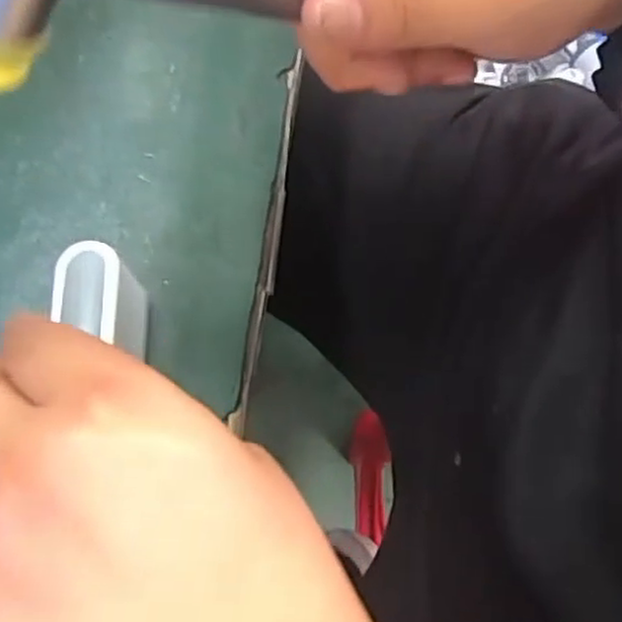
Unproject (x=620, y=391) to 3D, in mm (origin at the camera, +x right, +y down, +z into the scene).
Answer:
(112, 29, 258)

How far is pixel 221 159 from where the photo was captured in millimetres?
314

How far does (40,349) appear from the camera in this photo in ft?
0.668

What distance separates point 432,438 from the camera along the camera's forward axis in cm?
38.3

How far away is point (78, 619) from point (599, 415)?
0.609 ft

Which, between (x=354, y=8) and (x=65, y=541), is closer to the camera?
(x=65, y=541)

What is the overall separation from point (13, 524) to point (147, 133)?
7.50 inches

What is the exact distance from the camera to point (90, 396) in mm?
181

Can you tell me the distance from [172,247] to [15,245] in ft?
0.212

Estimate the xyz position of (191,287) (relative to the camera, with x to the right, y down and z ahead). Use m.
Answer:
(-0.049, -0.010, 0.298)

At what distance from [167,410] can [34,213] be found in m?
0.161

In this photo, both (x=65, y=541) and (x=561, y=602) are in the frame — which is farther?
(x=561, y=602)

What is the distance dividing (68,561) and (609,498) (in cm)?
17.3

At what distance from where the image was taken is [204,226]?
307mm

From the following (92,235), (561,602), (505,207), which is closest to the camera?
(561,602)

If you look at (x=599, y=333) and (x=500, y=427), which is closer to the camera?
(x=599, y=333)

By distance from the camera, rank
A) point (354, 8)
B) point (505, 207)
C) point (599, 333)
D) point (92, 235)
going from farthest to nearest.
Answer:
1. point (505, 207)
2. point (92, 235)
3. point (599, 333)
4. point (354, 8)

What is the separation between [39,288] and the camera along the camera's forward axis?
0.971ft

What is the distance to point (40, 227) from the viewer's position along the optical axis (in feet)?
1.004

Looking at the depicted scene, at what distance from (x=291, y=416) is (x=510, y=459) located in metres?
0.745

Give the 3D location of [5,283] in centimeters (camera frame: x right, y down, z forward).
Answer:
(-12.4, -1.1, 29.6)

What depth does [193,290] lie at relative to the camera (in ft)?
0.976

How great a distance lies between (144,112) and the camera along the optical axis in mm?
316
